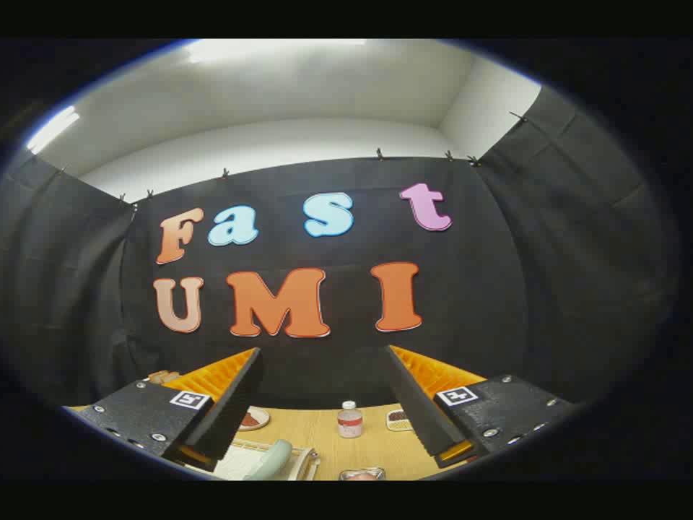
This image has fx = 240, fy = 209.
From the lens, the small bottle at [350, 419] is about 49.5 cm away.
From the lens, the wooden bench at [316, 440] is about 48.8 cm away.
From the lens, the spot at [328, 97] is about 134.6 cm away.
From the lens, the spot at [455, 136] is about 157.5 cm away.
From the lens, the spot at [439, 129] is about 171.8 cm away.
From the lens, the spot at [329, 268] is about 74.1 cm away.
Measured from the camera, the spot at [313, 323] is 69.6 cm away.
